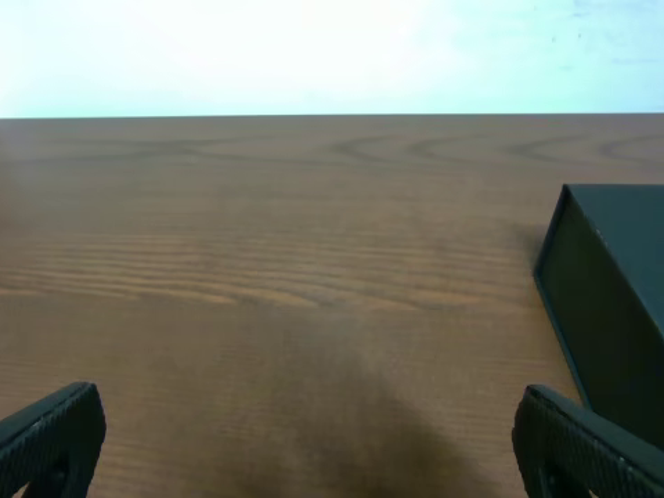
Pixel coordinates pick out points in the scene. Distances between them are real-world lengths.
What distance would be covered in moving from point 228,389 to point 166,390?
1.54 inches

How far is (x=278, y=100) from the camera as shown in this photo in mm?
606

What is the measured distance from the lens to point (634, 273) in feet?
0.757

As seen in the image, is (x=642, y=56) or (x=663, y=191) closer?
(x=663, y=191)

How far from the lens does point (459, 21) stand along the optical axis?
0.539 m

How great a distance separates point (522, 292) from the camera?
0.337 m

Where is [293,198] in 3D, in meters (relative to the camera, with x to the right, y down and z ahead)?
(-0.038, -0.050, 0.443)

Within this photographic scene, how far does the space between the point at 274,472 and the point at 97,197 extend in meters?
0.351

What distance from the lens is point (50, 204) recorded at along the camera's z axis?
44.4 cm

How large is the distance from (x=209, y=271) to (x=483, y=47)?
0.433 metres

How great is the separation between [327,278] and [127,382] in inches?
6.23

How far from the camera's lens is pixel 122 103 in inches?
24.28

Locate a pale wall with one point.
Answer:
[273,56]

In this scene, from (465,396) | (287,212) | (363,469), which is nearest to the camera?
(363,469)

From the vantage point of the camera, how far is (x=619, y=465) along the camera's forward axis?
0.067 m

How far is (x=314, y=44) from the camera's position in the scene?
1.840 ft

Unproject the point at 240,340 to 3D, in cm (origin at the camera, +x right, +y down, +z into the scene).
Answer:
(-6.3, 6.3, 30.3)

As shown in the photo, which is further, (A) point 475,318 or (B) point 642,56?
(B) point 642,56
